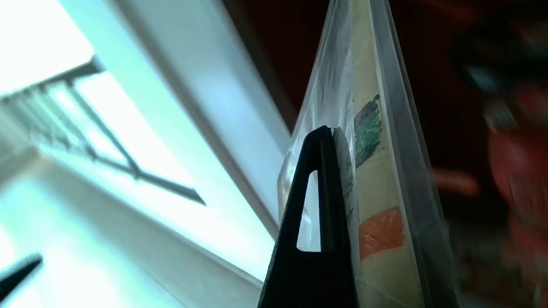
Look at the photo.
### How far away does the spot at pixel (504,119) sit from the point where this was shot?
about 26.4 cm

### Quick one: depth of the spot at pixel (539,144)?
about 24.5 cm

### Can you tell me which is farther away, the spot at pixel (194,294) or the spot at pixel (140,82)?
the spot at pixel (194,294)

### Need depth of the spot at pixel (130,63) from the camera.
about 105.3 cm

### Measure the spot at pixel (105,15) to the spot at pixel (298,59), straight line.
about 76.0 cm

